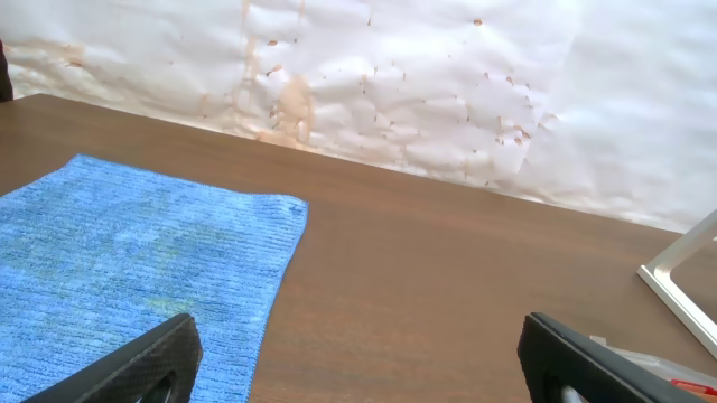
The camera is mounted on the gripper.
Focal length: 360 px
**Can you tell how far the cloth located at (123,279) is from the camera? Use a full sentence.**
Seen from the camera, the cloth located at (123,279) lies at a depth of 307 mm.

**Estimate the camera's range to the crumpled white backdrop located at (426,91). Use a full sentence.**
The distance between the camera and the crumpled white backdrop located at (426,91) comes out to 570 mm.

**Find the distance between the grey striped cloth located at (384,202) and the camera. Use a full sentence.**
I can't tell, because I don't see any grey striped cloth.

